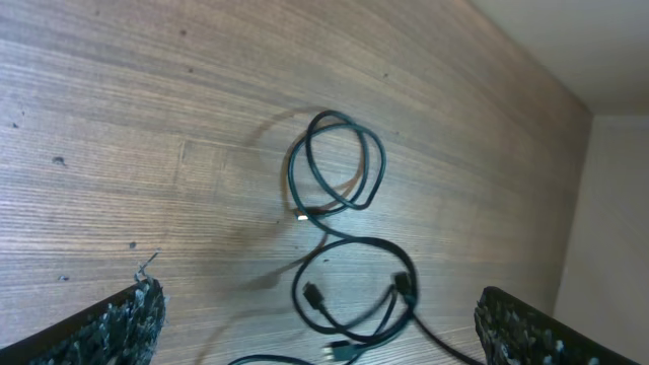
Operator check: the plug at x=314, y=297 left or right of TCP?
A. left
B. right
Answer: A
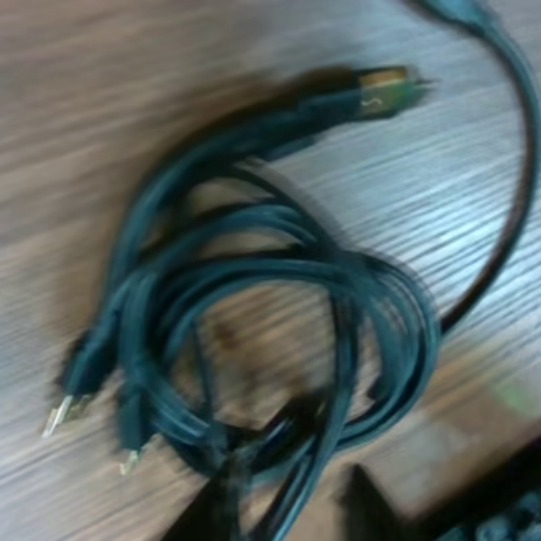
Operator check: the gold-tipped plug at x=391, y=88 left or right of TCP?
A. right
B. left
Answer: A
